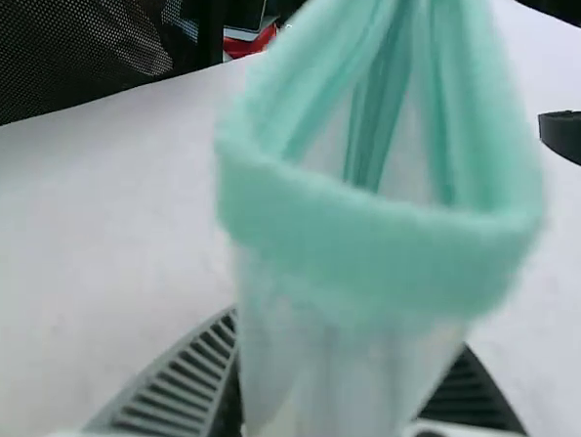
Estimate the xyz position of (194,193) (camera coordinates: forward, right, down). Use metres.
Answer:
(0.355, -0.077, -0.020)

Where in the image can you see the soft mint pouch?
(370, 227)

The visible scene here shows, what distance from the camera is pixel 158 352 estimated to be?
267 millimetres

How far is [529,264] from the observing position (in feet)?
0.966

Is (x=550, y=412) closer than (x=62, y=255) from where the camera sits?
Yes

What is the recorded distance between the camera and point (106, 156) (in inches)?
15.44

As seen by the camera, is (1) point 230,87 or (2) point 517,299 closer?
(2) point 517,299

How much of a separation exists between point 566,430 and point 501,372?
0.040m

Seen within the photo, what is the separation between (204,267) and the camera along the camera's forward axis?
0.307 m

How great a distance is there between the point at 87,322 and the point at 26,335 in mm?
38

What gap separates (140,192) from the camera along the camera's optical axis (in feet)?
1.180

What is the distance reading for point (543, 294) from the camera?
0.279 m

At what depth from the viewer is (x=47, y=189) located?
36.9 centimetres

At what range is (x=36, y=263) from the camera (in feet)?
1.044

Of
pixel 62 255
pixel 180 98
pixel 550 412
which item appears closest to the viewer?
pixel 550 412

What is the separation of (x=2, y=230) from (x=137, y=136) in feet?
0.441

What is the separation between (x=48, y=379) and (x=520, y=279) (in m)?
0.298

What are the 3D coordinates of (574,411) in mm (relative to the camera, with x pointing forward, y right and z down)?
(231, 150, 101)
